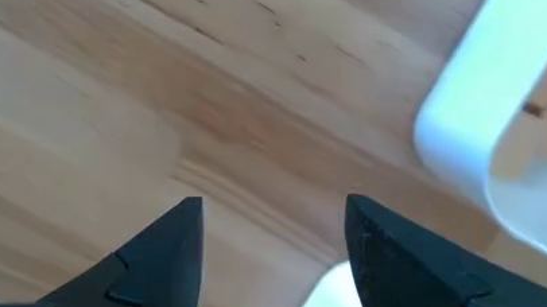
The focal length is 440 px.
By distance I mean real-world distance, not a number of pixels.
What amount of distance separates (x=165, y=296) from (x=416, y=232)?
4.8 cm

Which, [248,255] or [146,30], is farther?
[248,255]

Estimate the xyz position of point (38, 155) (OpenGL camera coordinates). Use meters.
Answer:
(-0.121, -0.001, -0.215)

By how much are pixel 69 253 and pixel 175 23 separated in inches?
5.23

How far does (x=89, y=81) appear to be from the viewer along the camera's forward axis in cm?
21.2

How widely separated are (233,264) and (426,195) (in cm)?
10.8

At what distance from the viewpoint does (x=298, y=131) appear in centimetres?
22.6

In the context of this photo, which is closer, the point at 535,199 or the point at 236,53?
the point at 236,53

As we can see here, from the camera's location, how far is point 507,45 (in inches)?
6.87

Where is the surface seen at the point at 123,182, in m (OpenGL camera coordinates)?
(-0.078, -0.015, -0.222)

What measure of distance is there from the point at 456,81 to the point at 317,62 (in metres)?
0.064

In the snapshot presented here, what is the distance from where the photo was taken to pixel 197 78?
217 mm

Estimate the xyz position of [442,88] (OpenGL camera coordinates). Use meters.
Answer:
(0.080, 0.031, -0.215)

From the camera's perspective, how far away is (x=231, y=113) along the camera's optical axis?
0.726ft

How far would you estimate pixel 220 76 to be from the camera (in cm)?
21.8

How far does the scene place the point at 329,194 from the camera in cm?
23.4

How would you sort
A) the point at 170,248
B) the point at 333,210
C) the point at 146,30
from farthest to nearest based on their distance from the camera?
the point at 333,210 → the point at 146,30 → the point at 170,248

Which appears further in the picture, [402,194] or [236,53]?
[402,194]

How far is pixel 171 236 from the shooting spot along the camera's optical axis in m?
0.081

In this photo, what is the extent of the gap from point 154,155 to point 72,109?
4.7 centimetres

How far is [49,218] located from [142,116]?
0.074 metres

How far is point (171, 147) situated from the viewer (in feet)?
0.727

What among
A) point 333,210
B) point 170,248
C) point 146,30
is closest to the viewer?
point 170,248
